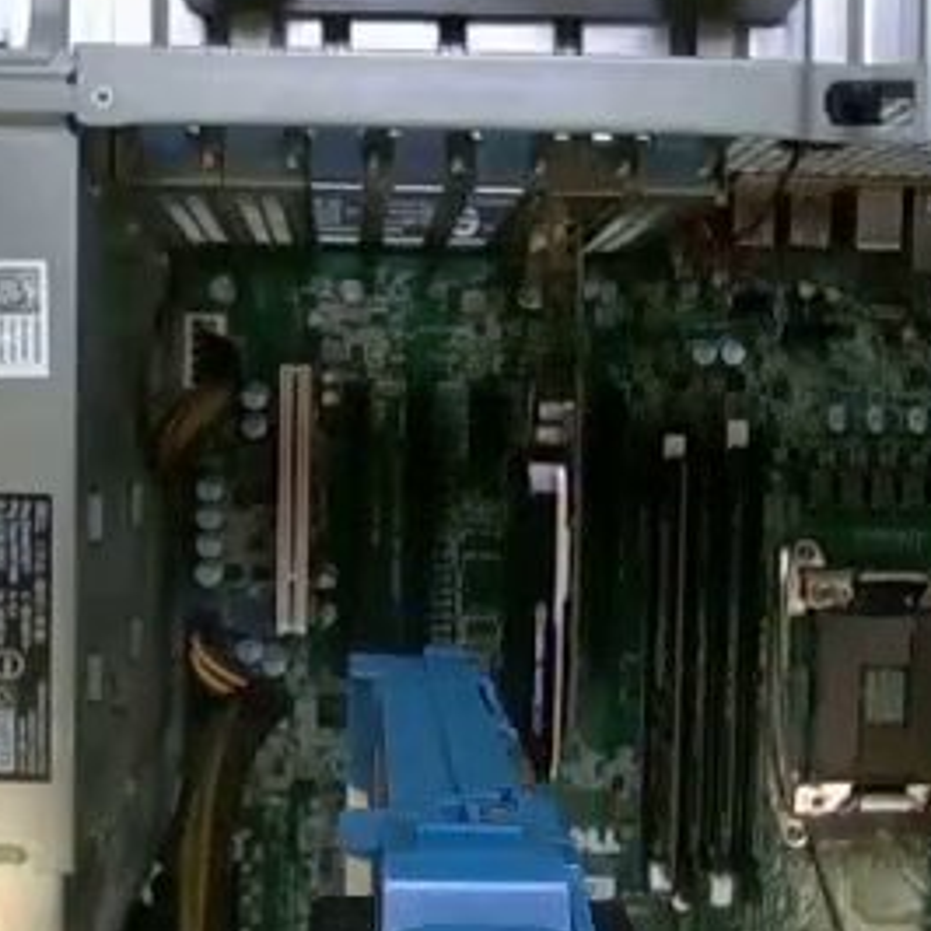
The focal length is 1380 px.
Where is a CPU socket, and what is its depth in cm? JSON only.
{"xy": [883, 652], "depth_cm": 45.7}
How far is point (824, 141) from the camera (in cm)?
30.2
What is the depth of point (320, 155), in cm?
32.2
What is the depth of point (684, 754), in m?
0.45
